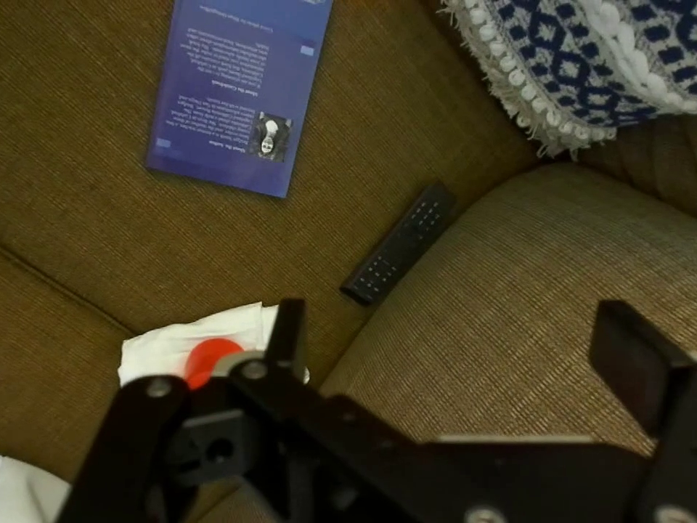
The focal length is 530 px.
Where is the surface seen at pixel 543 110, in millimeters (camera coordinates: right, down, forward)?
(214, -166, 587)

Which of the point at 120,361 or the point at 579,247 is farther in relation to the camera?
the point at 120,361

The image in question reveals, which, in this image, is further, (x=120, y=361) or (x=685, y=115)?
(x=120, y=361)

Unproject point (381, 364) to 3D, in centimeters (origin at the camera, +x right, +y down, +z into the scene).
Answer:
(3.7, 11.5, 59.5)

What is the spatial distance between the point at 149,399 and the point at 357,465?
0.150 feet

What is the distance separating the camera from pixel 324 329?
2.260 ft

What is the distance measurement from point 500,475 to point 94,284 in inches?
24.33

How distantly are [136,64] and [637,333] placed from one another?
21.83 inches

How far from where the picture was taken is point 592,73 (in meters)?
0.500

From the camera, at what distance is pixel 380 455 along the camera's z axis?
0.083 meters

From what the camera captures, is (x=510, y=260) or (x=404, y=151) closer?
(x=510, y=260)

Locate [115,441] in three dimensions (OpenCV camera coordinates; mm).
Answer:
(-40, 31, 92)

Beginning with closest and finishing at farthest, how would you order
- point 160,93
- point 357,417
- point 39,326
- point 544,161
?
point 357,417 < point 160,93 < point 39,326 < point 544,161

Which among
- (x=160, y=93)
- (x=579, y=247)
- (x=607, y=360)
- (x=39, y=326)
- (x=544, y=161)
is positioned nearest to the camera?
(x=607, y=360)

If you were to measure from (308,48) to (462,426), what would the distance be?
0.423 m

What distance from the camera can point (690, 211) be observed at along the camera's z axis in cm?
54.3

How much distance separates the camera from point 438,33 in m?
0.623

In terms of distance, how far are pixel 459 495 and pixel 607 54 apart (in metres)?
0.498

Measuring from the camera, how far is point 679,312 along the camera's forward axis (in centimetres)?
44.4

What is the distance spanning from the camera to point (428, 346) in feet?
1.820

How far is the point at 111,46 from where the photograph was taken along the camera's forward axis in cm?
54.2

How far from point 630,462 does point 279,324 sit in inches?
3.31

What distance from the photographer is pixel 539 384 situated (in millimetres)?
465
